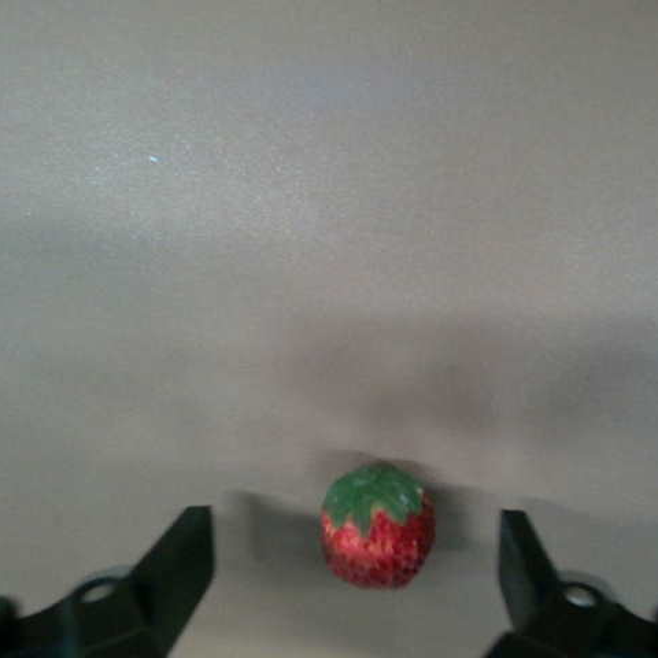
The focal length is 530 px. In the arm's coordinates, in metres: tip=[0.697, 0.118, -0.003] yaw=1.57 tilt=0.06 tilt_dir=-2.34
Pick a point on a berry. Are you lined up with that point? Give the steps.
Berry: pixel (377, 528)
Spot straight below the gripper: (360, 524)
Error right in the image ≈ 0.008 m
Error up in the image ≈ 0.010 m
Image right, in the arm's axes = (cos(yaw), sin(yaw)) = (cos(1.57), sin(1.57)) = (0.001, 1.000)
Image up, in the arm's axes = (-sin(yaw), cos(yaw)) = (-1.000, 0.001)
Move = error right · image right + error up · image up = 0.008 · (0.001, 1.000) + 0.010 · (-1.000, 0.001) = (-0.010, 0.008) m
New position = tip + move = (0.697, 0.118) + (-0.010, 0.008) = (0.687, 0.126) m
Distance to move = √((-0.010)² + 0.008²) = 0.013 m
Lined up (within 0.02 m)? 0.013 < 0.02, so yes
